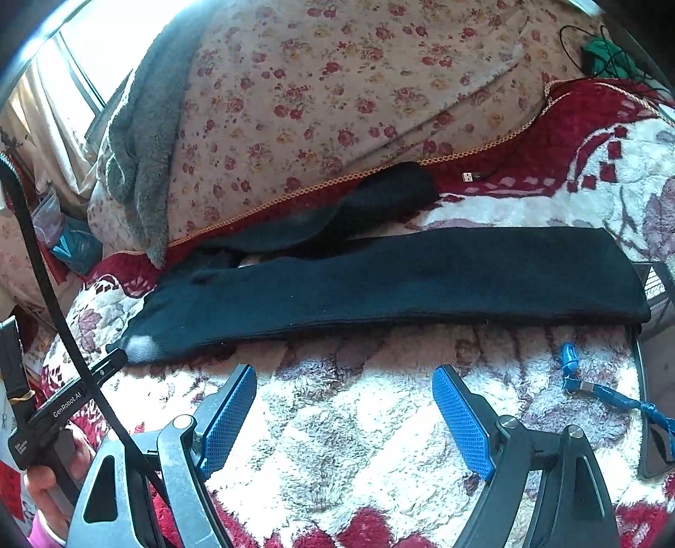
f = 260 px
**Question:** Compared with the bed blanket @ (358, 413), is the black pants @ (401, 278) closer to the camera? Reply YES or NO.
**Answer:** NO

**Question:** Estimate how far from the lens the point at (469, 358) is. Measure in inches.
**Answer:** Its depth is about 5.4 in.

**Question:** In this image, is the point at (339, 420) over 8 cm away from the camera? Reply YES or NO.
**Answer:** YES

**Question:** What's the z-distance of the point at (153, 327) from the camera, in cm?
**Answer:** 28.4 cm or so.

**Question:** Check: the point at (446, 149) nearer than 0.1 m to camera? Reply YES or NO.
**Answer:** NO

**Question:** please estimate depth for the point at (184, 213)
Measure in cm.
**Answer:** 47.8 cm from the camera.

